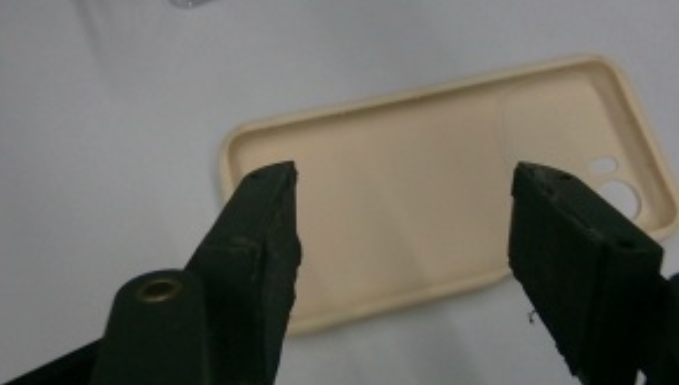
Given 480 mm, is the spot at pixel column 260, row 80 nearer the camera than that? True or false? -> True
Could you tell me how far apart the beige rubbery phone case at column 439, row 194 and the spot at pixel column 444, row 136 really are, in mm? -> Around 25 mm
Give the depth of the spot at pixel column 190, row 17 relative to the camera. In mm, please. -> Around 221 mm
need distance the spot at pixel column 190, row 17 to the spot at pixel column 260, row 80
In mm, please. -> Around 44 mm
